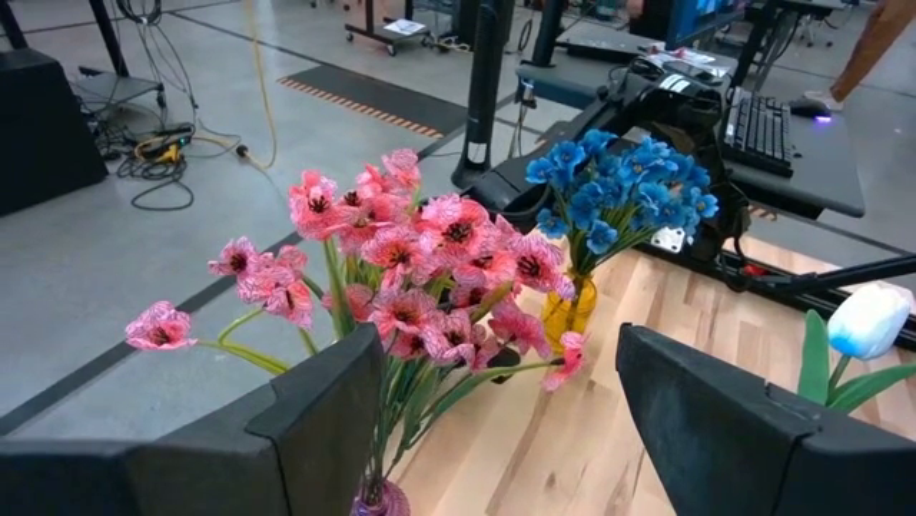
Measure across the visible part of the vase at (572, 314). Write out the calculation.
Real span ≈ 6.0 cm
Edge pixels: (548, 302), (587, 322)
Apparent span = √((587 - 548)² + (322 - 302)²) = 44 px
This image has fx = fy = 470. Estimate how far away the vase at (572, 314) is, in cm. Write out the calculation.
Distance from the camera = focal length · real span / apparent span = 470 · 6.0 / 44 = 64.1 cm
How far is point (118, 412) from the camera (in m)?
1.38
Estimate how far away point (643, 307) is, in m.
0.72
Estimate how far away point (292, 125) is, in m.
2.87
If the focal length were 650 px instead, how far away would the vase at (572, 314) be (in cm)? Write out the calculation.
Distance from the camera = focal length · real span / apparent span = 650 · 6.0 / 44 = 88.6 cm
